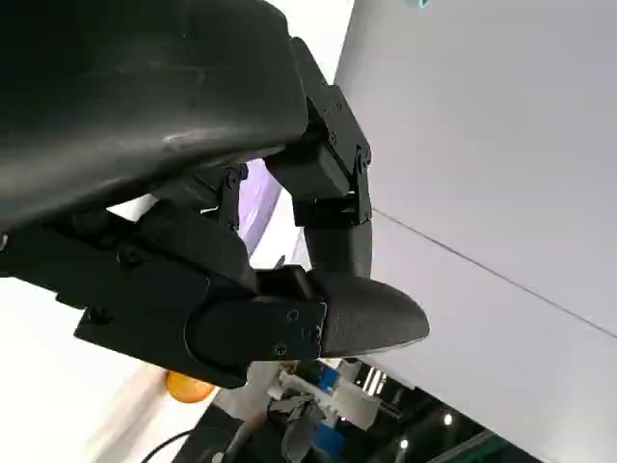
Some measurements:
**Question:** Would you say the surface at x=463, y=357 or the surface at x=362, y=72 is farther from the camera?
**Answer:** surface at x=463, y=357

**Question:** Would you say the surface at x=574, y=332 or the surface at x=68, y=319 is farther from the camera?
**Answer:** surface at x=574, y=332

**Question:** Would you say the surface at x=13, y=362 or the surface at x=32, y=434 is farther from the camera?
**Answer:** surface at x=32, y=434

